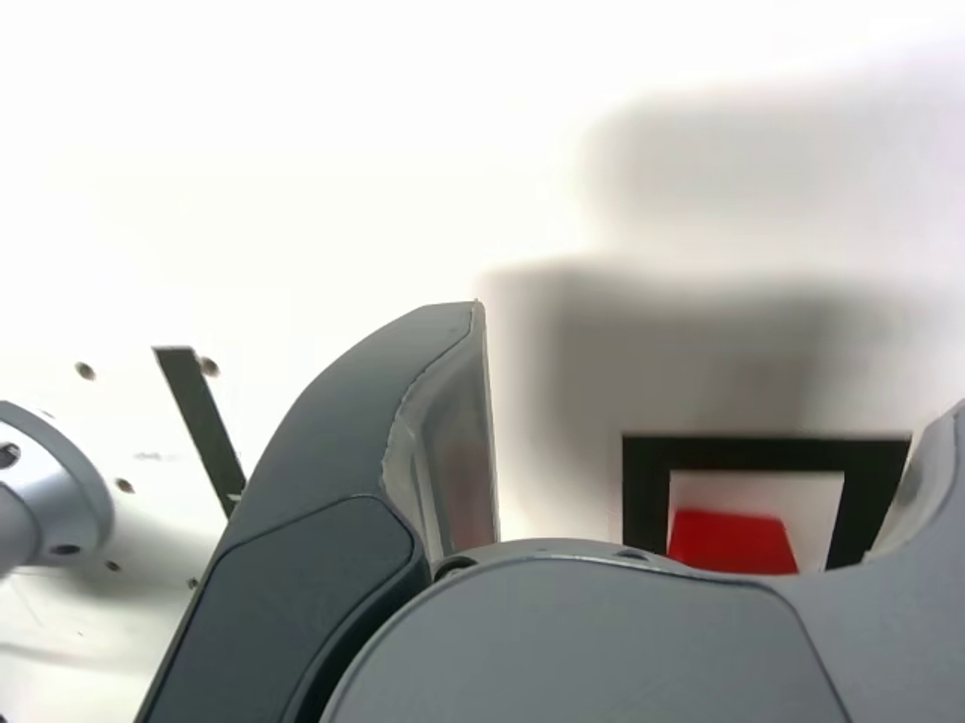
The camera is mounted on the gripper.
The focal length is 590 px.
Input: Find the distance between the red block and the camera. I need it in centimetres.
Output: 21.9 cm
